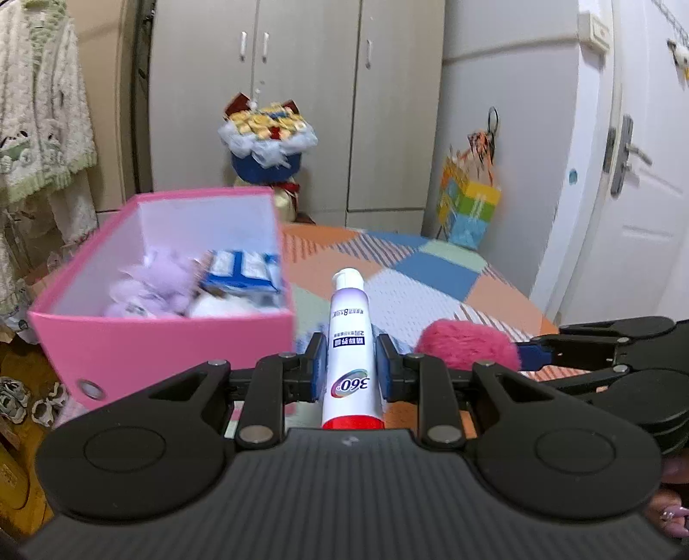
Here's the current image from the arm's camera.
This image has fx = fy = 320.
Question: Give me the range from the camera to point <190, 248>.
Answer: about 432 millimetres

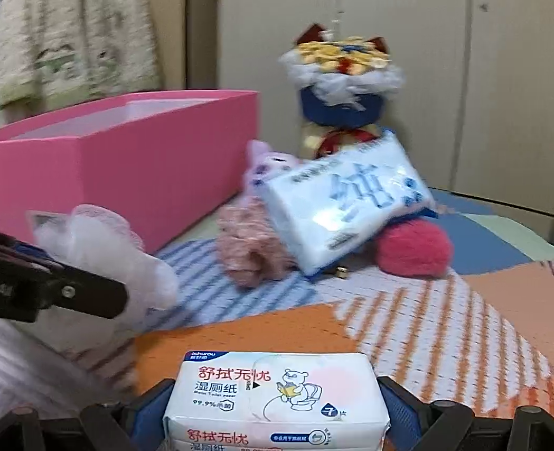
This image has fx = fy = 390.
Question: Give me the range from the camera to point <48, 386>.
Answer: about 170 millimetres

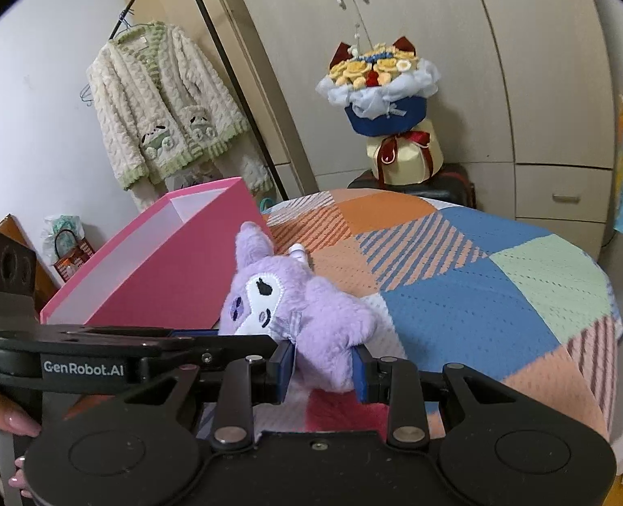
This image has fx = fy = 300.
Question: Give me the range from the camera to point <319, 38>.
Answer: about 762 millimetres

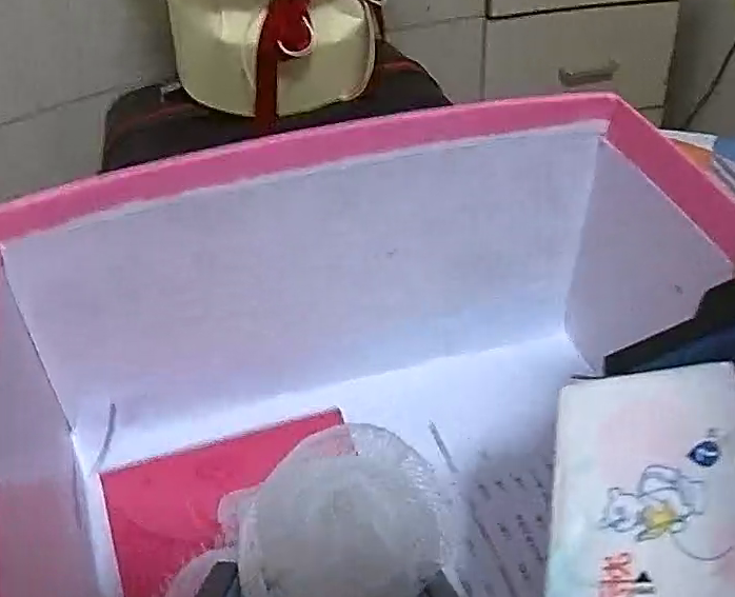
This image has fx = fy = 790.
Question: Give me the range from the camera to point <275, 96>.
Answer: about 691 millimetres

